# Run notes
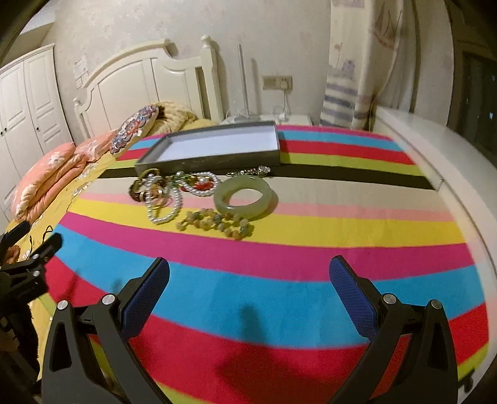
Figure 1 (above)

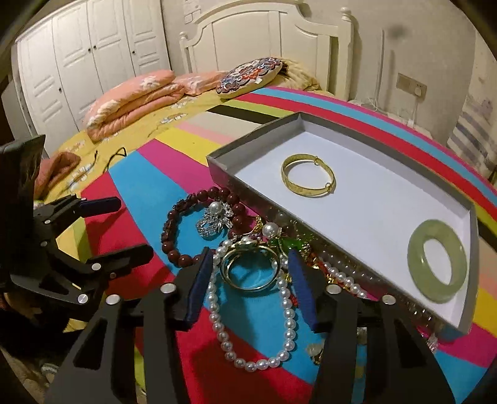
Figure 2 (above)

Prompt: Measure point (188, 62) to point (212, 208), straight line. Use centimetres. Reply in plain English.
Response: 197.6 centimeters or so.

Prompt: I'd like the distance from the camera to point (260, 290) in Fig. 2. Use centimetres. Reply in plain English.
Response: The camera is 12.6 centimeters from point (260, 290) in Fig. 2.

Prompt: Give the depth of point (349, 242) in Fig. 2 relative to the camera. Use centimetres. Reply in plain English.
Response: Looks like 14.3 centimeters.

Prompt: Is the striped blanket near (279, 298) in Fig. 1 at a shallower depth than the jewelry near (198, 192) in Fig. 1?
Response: Yes.

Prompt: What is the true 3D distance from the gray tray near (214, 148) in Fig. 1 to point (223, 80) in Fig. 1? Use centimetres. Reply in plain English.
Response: Around 86.6 centimeters.

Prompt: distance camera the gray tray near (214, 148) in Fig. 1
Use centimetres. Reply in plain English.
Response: 40.7 centimeters, roughly.

